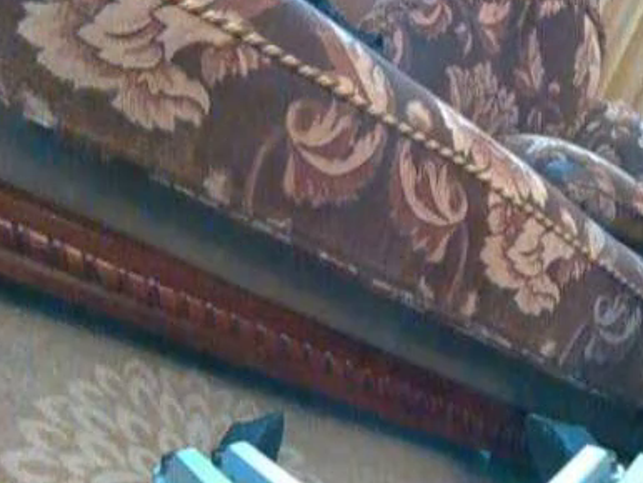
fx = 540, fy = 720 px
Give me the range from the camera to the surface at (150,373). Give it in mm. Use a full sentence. The range from the camera to the surface at (150,373) is 835 millimeters.
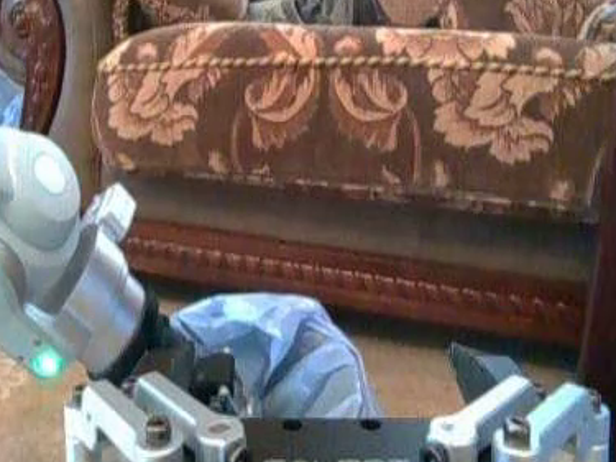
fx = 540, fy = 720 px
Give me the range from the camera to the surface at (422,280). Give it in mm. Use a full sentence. The range from the camera to the surface at (422,280) is 1010 millimeters.
